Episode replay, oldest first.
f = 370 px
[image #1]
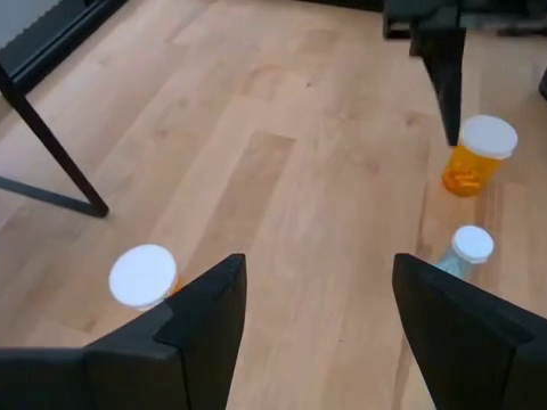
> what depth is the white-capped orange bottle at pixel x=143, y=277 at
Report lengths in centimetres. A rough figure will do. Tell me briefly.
It's about 25 centimetres away.
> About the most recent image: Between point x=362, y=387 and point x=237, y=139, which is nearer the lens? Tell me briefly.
I'd say point x=362, y=387.
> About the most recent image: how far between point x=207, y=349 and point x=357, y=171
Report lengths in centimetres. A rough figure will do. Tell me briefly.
Around 32 centimetres.
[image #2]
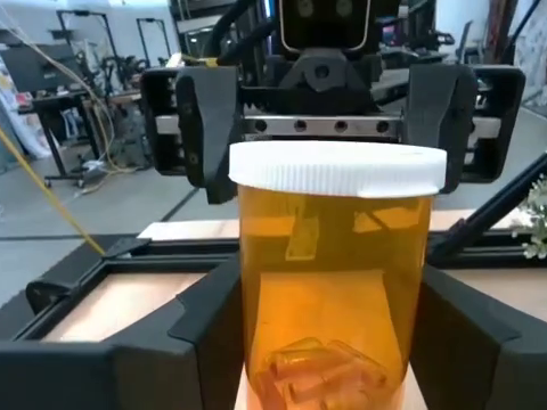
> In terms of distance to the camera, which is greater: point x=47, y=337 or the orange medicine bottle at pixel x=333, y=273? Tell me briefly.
Point x=47, y=337 is further.
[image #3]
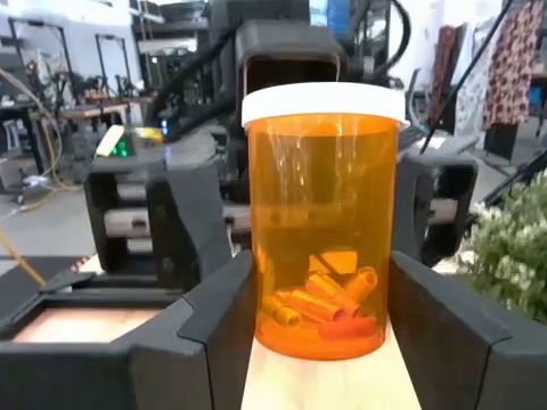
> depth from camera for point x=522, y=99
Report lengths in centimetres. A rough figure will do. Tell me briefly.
Roughly 367 centimetres from the viewpoint.
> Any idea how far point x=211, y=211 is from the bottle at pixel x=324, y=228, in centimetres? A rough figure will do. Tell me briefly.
They're about 7 centimetres apart.
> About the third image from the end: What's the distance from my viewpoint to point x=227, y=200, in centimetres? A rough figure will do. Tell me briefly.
Maybe 36 centimetres.
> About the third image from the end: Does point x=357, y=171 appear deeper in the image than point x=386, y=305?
Yes
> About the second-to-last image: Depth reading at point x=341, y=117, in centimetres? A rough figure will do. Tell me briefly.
It's about 18 centimetres away.
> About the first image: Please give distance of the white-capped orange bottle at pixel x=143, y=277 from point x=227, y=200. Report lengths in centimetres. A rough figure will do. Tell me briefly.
Around 13 centimetres, point to point.
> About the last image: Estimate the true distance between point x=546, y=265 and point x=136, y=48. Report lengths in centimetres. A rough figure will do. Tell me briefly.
Around 585 centimetres, point to point.
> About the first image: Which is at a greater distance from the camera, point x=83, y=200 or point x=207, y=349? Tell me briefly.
Point x=83, y=200 is farther.
